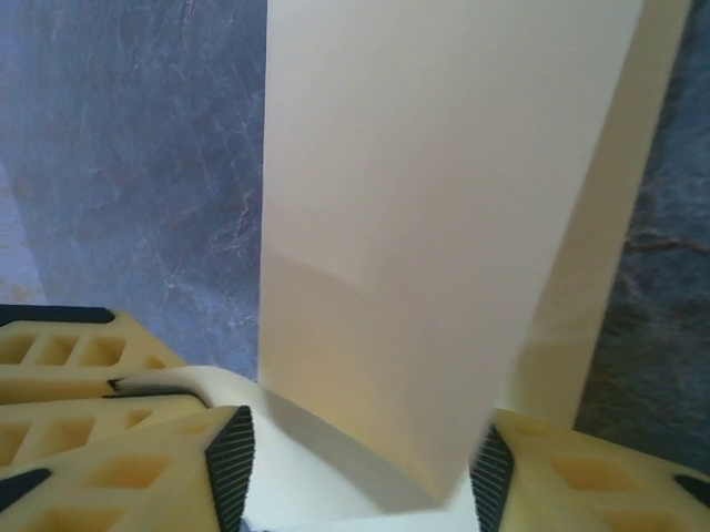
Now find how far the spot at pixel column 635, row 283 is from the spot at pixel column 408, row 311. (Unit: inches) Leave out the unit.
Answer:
2.0
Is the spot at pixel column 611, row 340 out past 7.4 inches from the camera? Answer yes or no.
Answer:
No.
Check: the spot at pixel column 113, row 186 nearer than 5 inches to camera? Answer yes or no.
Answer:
No.
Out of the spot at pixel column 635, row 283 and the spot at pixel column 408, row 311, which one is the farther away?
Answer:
spot at pixel column 408, row 311
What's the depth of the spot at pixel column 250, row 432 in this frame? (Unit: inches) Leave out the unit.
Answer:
3.6
